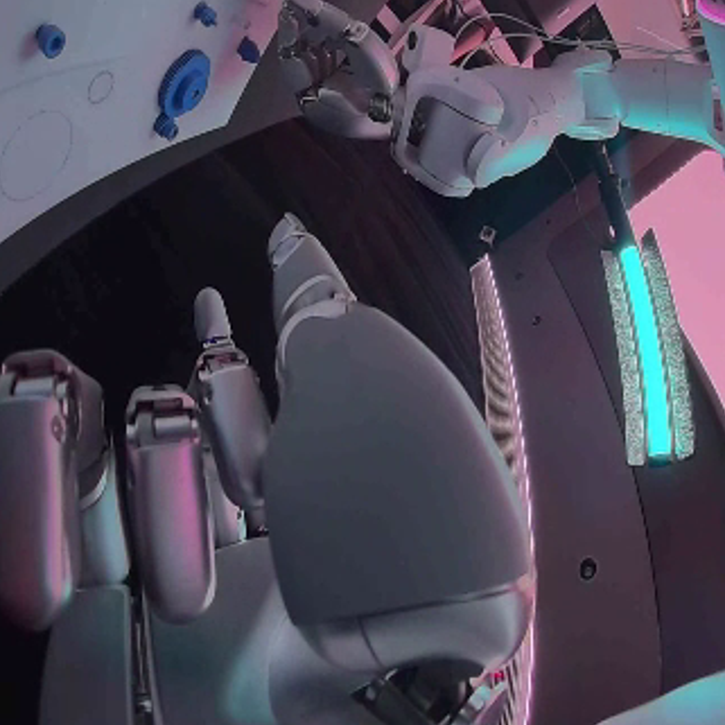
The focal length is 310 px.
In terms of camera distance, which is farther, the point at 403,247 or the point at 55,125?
the point at 403,247

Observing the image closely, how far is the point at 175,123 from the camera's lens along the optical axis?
0.249 meters

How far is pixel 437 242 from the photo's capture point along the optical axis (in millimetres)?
2513

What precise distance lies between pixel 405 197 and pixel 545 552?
2.094 m

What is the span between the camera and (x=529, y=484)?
1.440m

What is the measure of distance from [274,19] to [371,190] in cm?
162.8

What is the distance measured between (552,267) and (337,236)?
196.0 centimetres

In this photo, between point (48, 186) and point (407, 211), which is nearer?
point (48, 186)

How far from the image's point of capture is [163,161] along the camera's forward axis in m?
0.294

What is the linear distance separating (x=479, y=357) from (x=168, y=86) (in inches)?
92.77

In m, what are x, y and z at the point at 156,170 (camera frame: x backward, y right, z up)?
(-0.294, -0.250, 0.198)

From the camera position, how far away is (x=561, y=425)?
1507 millimetres

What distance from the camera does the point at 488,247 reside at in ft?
9.458

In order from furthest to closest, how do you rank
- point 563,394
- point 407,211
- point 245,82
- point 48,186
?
point 407,211
point 563,394
point 245,82
point 48,186

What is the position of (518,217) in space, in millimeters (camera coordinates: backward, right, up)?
(-2829, 1627, 1142)

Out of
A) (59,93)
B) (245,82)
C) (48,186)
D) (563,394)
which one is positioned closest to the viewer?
(59,93)

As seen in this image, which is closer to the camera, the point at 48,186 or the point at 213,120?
the point at 48,186

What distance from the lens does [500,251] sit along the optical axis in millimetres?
2883

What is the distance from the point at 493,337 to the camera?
2285 mm

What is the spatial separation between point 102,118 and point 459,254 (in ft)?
10.054

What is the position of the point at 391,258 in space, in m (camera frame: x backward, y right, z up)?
(-1.634, 0.168, 0.449)

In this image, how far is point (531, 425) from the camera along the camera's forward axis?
64.29 inches

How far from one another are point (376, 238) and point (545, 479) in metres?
1.324
